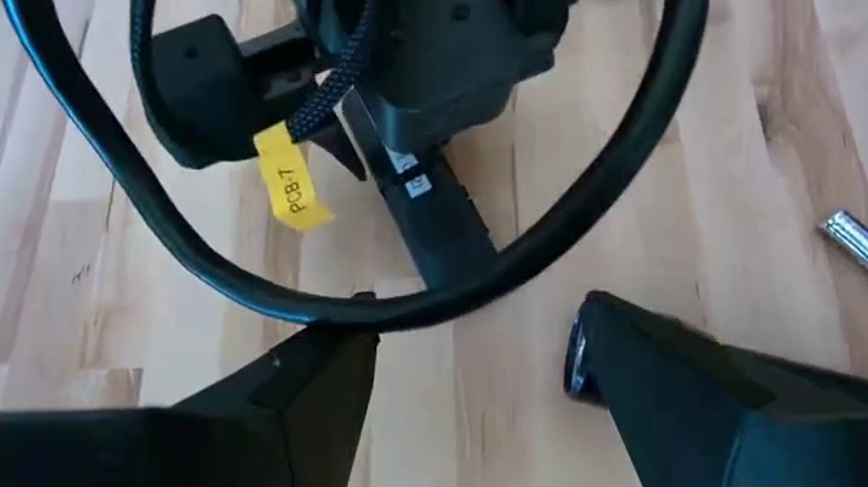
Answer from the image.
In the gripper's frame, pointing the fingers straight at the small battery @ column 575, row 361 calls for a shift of 51 mm to the right and 75 mm down.
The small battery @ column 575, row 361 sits 216 mm from the camera.
